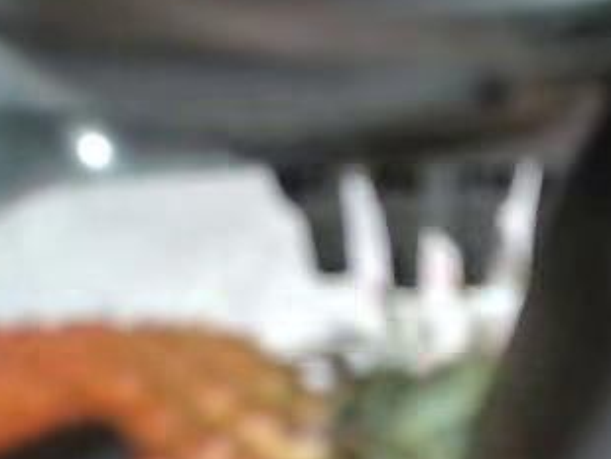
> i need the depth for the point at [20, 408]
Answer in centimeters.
~15.2 cm
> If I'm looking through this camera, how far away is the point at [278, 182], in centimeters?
~12.7 cm
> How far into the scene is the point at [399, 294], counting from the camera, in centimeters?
~19.3 cm
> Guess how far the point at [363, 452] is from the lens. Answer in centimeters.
~17.9 cm
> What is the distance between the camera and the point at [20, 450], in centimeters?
~13.4 cm
